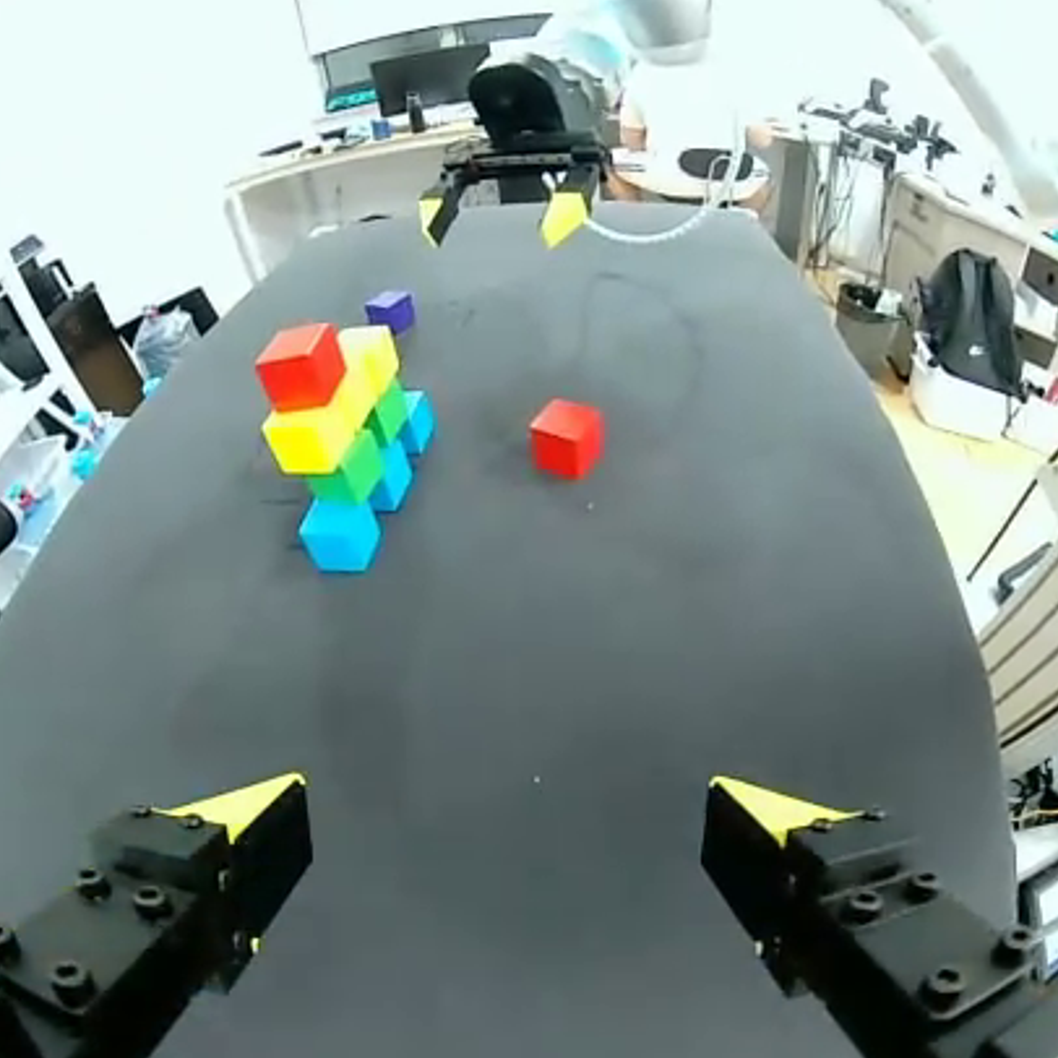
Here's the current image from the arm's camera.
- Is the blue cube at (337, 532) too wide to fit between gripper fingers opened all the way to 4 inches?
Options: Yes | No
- No
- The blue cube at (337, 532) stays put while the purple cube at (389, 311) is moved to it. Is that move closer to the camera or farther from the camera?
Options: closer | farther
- closer
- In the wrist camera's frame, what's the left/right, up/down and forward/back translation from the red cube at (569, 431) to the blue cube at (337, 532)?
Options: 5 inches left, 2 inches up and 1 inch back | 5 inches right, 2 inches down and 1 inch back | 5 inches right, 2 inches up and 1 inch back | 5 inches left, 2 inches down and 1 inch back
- 5 inches left, 2 inches down and 1 inch back
